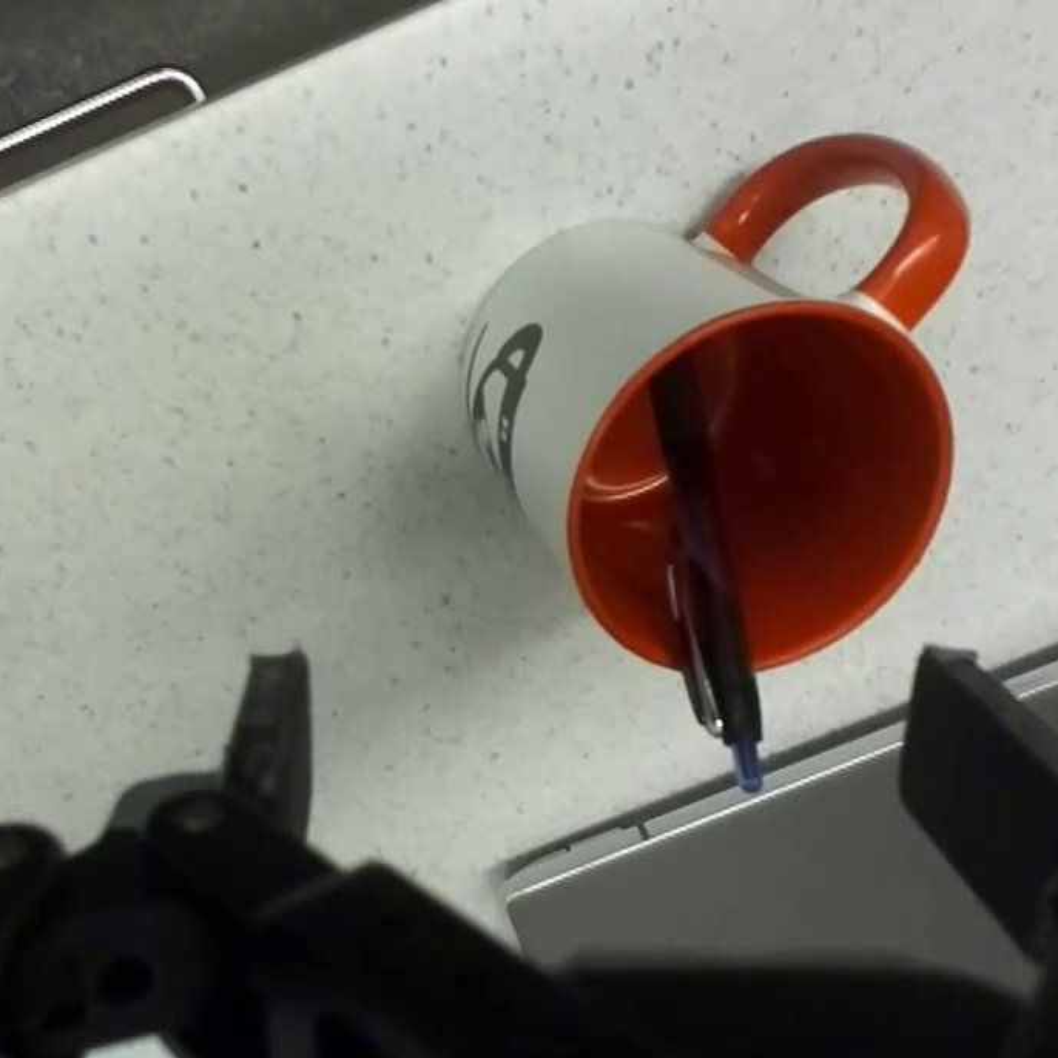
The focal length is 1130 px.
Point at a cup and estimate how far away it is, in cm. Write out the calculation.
Pixel: (583, 357)
Opposite edges: (689, 240), (834, 638)
Size in the image = √((834 − 689)² + (638 − 240)²) = 424 px
Real size ≈ 9.7 cm
Distance from the camera = focal length × real size ÷ size in the image = 1130 × 9.7 ÷ 424 = 25.9 cm
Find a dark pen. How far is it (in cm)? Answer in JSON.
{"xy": [717, 633], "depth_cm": 24.2}
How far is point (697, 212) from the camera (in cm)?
30.7
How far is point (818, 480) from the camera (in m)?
0.277
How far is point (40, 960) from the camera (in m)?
0.099
